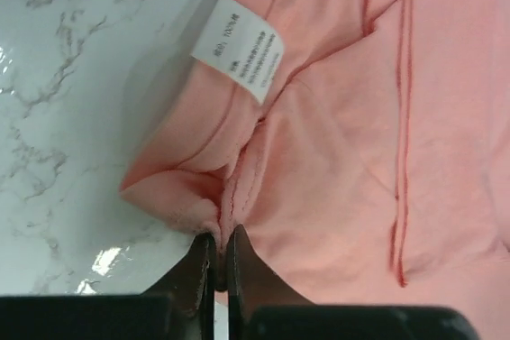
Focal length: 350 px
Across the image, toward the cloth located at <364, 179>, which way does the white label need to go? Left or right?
right
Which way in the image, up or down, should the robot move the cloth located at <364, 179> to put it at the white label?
up
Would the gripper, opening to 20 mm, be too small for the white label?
Yes
